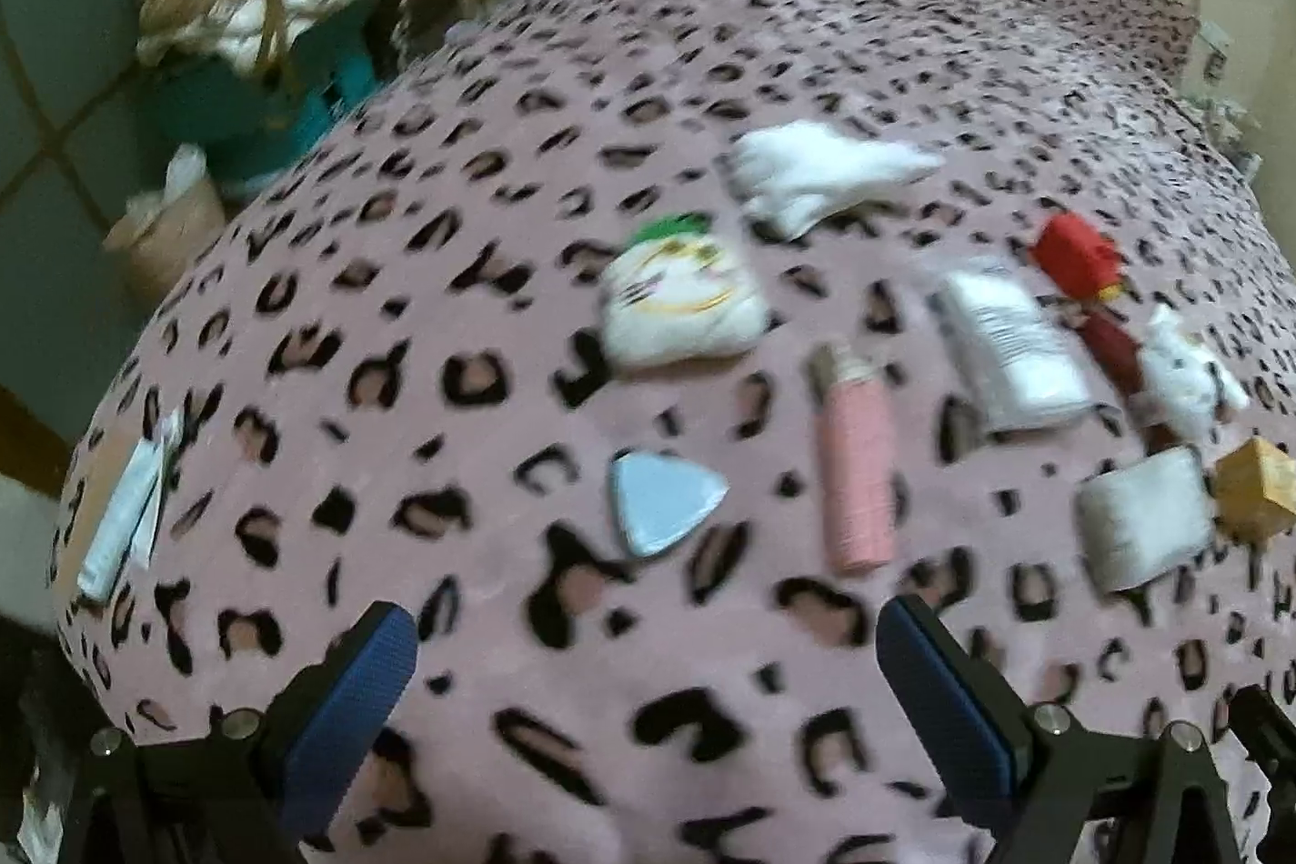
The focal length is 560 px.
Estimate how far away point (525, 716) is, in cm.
19.0
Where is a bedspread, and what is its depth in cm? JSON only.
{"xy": [640, 786], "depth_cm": 17.8}
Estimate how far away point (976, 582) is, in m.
0.217
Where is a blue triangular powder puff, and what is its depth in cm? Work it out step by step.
Location: (665, 498)
Edge pixels: (614, 504), (718, 504)
Size in pixels = 718 − 614 = 104 px
Physical size ≈ 4.1 cm
Distance from the camera = focal length × physical size ÷ size in pixels = 560 × 4.1 ÷ 104 = 22.1 cm
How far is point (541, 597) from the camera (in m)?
0.213
